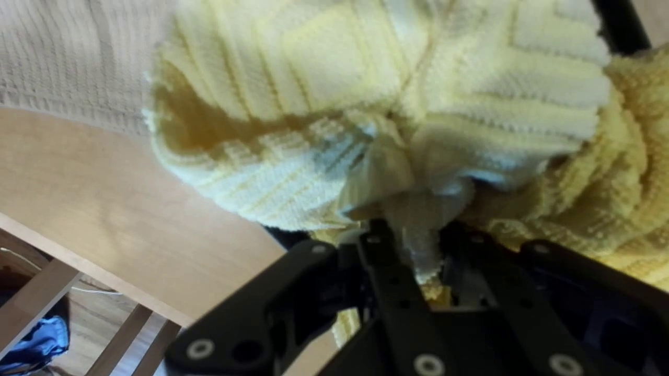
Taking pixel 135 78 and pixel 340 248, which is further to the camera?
pixel 135 78

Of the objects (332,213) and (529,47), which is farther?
(332,213)

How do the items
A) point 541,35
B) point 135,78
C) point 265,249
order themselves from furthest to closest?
point 265,249 > point 135,78 > point 541,35

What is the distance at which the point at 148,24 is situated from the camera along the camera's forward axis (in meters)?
0.23

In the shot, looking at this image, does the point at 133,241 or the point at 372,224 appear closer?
the point at 372,224

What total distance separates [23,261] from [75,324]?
0.30 meters

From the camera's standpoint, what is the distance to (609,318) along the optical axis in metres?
0.10

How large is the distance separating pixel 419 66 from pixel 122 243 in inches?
11.06

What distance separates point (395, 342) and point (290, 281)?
0.127 feet

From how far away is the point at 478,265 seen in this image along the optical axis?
0.373 feet

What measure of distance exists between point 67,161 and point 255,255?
0.15 m

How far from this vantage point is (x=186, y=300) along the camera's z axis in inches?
13.04

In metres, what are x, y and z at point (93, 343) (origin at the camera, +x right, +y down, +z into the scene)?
(-0.910, 0.576, 1.431)

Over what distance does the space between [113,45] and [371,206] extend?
0.657ft

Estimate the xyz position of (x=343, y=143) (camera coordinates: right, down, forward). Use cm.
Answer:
(0.2, -1.6, 13.8)

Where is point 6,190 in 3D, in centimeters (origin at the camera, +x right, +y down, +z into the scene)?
(-25.3, 0.1, 29.4)

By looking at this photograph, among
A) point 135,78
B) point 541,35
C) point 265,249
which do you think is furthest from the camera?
point 265,249

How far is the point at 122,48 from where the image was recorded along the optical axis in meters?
0.23

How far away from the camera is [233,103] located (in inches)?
5.57

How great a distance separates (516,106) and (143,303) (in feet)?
1.11

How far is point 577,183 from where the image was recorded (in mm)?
126

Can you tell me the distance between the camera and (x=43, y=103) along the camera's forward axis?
24.9 cm

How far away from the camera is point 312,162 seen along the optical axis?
5.49 inches
